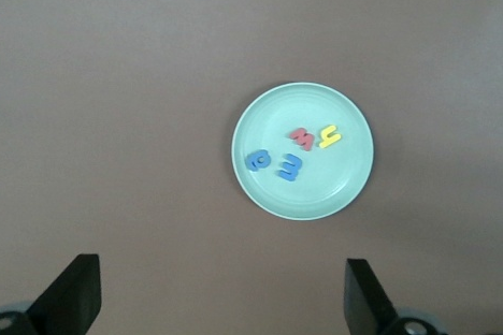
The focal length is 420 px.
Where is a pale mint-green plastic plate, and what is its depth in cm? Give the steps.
Location: (333, 175)
Edge pixels: (231, 151), (373, 151)
Size in the image = 373 - 231 = 142 px
True size ≈ 20.1 cm
Distance = focal length * true size / size in the image = 420 * 20.1 / 142 = 59.5 cm
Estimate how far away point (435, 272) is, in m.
0.62
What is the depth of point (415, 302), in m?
0.63
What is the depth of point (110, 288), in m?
0.67
